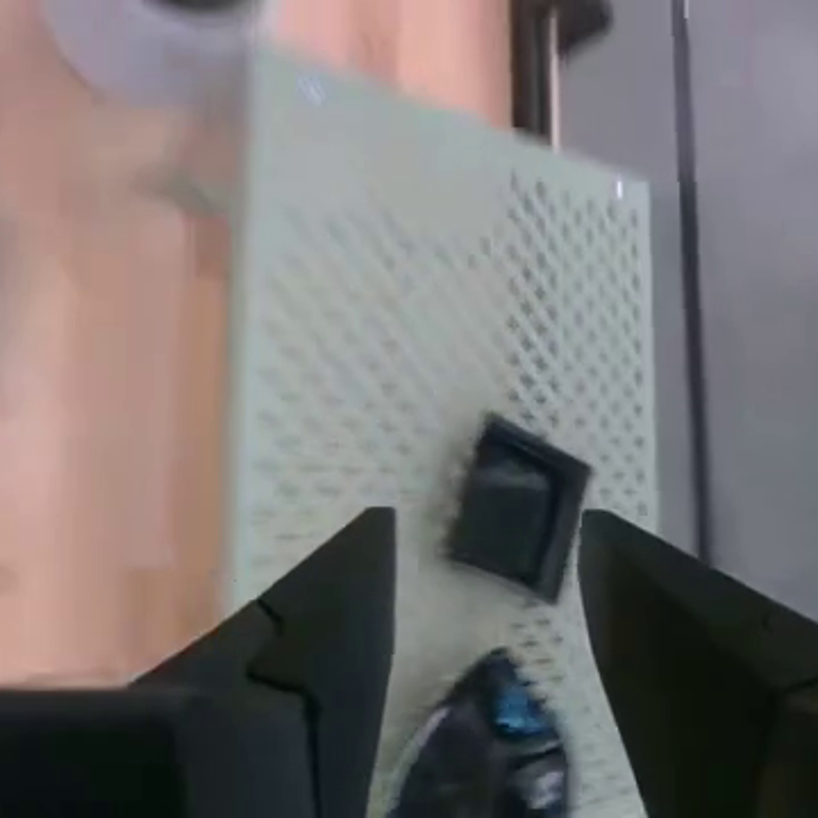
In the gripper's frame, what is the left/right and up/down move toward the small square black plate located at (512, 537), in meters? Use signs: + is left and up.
(-0.027, -0.098)
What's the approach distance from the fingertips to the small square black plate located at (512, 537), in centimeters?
17.4
